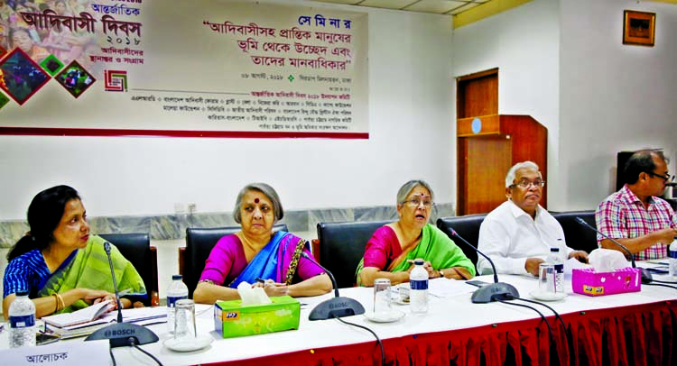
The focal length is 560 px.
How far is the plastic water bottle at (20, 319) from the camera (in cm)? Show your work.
Edge pixels: (21, 290), (23, 346)
Physical size across the view ≈ 16.2 cm
Apparent size = sqrt((23 - 21)^2 + (346 - 290)^2) = 56 px
Depth = focal length * physical size / apparent size = 560 * 16.2 / 56 = 162.0 cm
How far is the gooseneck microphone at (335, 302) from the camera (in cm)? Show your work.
Edge pixels: (309, 253), (309, 320)
Physical size across the view ≈ 22.9 cm
Apparent size = 320 - 253 = 67 px
Depth = focal length * physical size / apparent size = 560 * 22.9 / 67 = 191.4 cm
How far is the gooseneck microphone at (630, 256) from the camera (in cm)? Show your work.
Edge pixels: (581, 217), (651, 282)
Physical size across the view ≈ 41.5 cm
Apparent size = sqrt((651 - 581)^2 + (282 - 217)^2) = 96 px
Depth = focal length * physical size / apparent size = 560 * 41.5 / 96 = 242.1 cm
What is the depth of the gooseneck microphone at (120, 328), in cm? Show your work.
Edge pixels: (111, 244), (111, 347)
Physical size across the view ≈ 30.0 cm
Apparent size = 347 - 244 = 103 px
Depth = focal length * physical size / apparent size = 560 * 30.0 / 103 = 163.1 cm
